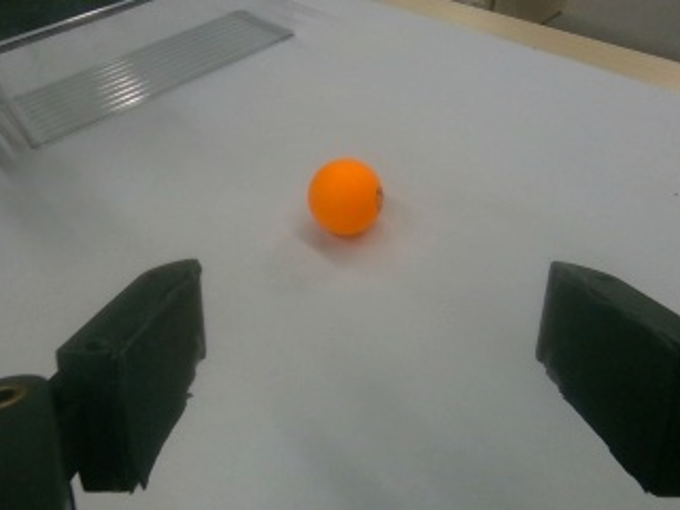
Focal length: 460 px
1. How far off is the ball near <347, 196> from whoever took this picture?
Around 23.5 cm
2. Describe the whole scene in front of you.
An orange ball sits on a white tabletop, with my two dark gripper fingers reaching in from the lower left and lower right. At the upper left is a clear or greyish ridged rectangular object, and a light wood-coloured edge runs along the upper right.
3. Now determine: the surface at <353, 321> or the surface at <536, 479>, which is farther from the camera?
The surface at <353, 321>
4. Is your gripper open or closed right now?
My gripper is open.
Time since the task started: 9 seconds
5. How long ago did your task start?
The task started 9 seconds ago.
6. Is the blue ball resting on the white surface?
The ball is orange, not blue.
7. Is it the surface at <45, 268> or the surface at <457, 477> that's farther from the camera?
The surface at <45, 268>
